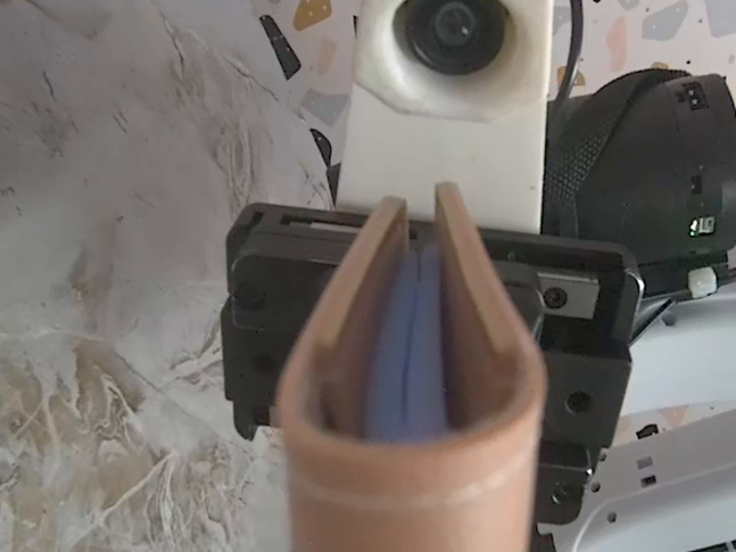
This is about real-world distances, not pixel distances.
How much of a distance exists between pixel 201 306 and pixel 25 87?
0.468ft

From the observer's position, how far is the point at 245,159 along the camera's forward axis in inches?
21.72

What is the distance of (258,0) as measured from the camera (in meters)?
0.714

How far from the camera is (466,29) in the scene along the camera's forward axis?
131 mm

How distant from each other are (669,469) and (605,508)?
3.8 centimetres

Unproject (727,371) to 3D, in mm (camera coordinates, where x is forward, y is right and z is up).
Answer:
(295, 143, -36)

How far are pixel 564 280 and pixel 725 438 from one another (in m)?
0.251

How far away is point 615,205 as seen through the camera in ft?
0.779

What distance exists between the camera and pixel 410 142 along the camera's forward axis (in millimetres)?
152

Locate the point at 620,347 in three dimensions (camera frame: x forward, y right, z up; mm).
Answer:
(187, 63, -17)

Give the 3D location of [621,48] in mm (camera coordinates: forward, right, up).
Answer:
(669, 226, 186)

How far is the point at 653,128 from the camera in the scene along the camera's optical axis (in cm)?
23.9

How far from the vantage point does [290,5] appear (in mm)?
712

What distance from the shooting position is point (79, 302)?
1.219 feet

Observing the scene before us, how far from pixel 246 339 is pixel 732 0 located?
0.608 m

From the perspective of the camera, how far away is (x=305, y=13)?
2.341 feet
